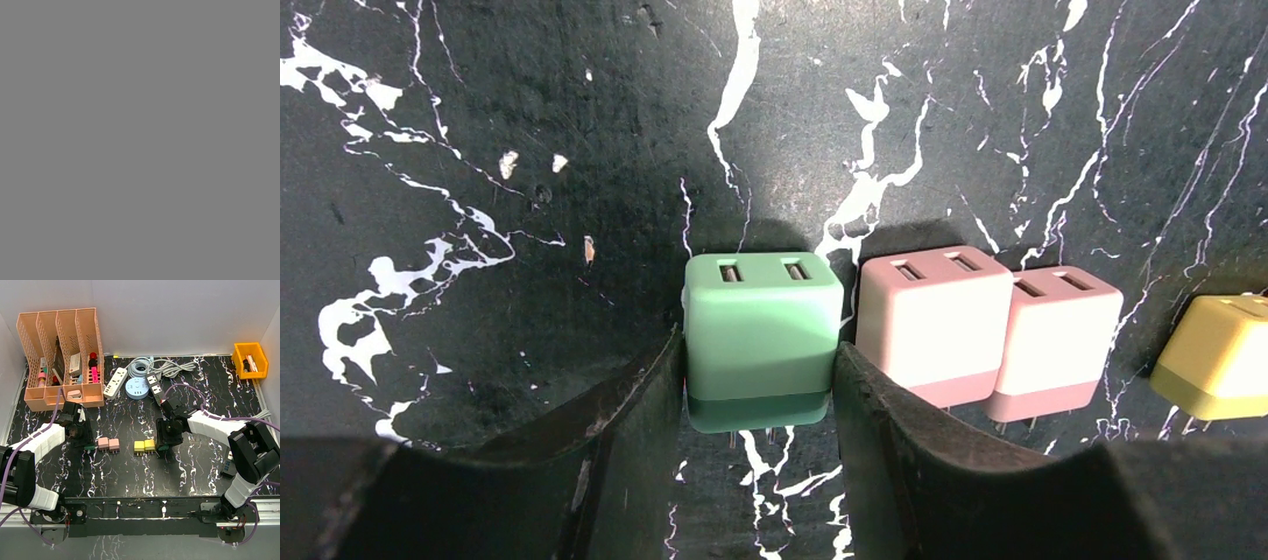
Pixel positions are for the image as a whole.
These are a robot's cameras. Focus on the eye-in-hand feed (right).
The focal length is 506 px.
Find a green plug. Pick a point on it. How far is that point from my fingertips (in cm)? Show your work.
Where the fingertips would meet: pixel (756, 345), depth ≈ 14.9 cm
Green plug: pixel (758, 321), depth ≈ 13.0 cm
Forward = object depth - fingertip depth = 13.0 - 14.9 = -1.9 cm
Right of the fingertips ≈ 0.1 cm
Down from the fingertips ≈ -0.8 cm
Total distance = √(forward² + right² + down²) = √((-1.9)² + 0.1² + (-0.8)²) = 2.1 cm
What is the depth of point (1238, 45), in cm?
15.2
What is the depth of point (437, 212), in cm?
12.4
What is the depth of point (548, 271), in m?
0.137
